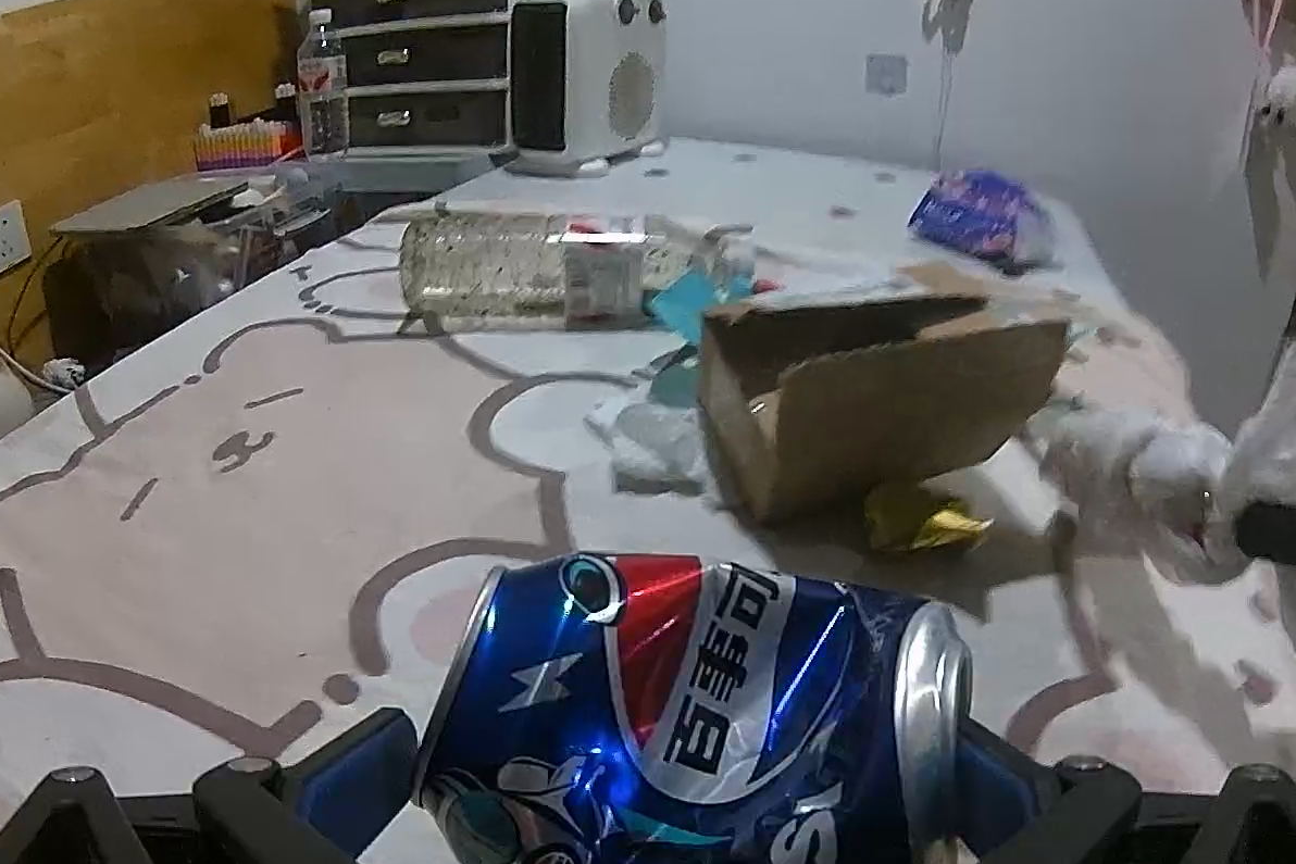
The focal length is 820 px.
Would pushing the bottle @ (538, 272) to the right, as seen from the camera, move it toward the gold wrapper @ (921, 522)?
yes
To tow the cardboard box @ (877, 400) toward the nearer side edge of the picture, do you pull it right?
yes
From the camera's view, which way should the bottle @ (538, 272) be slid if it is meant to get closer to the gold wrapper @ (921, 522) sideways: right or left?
right
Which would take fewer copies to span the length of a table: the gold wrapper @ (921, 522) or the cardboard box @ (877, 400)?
the cardboard box
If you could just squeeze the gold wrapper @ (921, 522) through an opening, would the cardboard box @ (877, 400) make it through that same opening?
no
